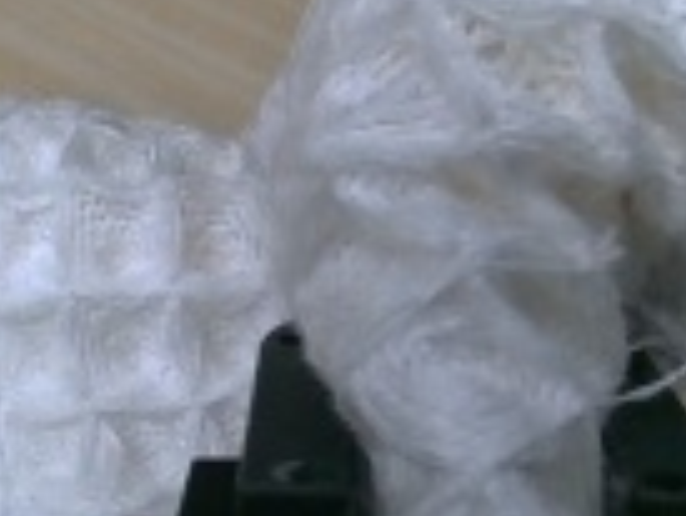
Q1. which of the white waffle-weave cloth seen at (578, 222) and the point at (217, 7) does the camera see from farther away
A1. My answer is the point at (217, 7).

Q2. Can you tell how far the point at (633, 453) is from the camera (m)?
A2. I'd estimate 0.082 metres.

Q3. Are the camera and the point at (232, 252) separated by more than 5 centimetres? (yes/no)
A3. yes

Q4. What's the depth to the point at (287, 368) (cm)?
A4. Roughly 9.2 centimetres from the viewpoint.

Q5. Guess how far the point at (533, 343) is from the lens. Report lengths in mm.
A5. Approximately 83 millimetres.

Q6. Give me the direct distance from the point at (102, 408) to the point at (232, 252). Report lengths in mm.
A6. approx 21 millimetres

